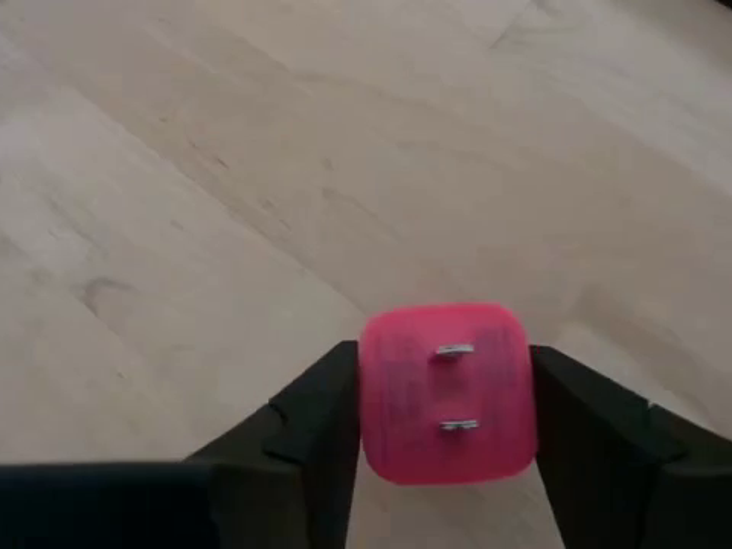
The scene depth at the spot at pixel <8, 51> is 0.16 meters.
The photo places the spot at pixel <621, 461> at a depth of 0.06 meters.
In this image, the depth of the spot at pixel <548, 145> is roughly 0.14 meters.
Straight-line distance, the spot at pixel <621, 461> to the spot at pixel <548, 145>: 0.10 meters.
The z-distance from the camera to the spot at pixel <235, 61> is 0.16 meters.
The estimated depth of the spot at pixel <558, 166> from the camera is 0.14 meters.
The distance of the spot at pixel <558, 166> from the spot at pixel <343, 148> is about 0.06 meters.
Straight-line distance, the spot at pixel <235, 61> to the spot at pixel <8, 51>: 0.07 meters.
